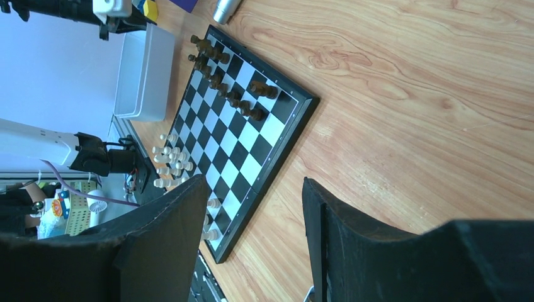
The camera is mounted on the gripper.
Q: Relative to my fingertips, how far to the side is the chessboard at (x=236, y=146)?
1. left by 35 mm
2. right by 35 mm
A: 1. left by 35 mm
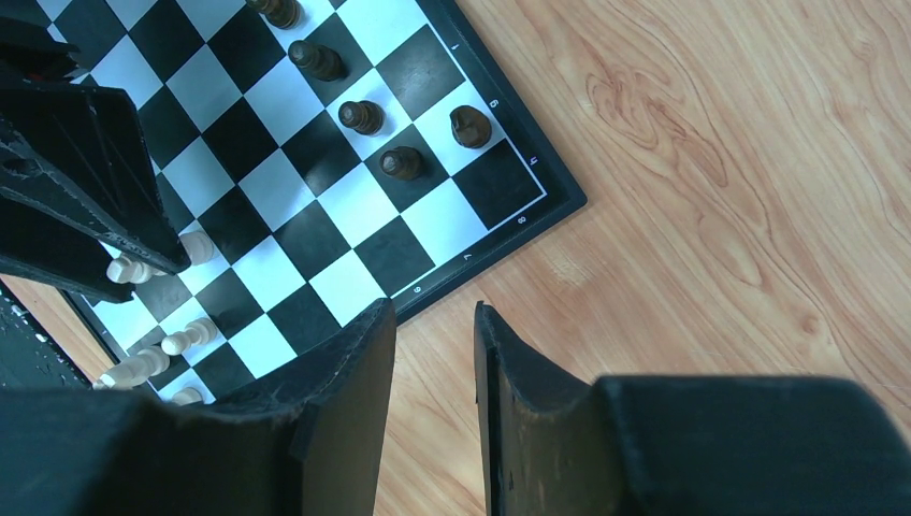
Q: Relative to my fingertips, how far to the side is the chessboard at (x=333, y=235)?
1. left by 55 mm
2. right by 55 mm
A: 1. left by 55 mm
